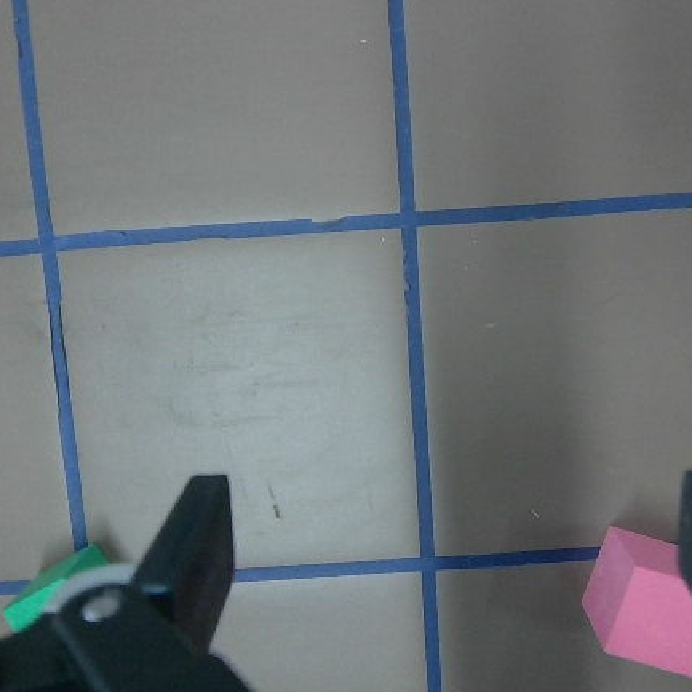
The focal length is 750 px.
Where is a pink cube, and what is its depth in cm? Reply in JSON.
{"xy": [649, 620], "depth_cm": 45.5}
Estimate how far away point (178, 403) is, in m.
0.504
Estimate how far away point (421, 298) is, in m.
0.496
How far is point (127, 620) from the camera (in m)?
0.096
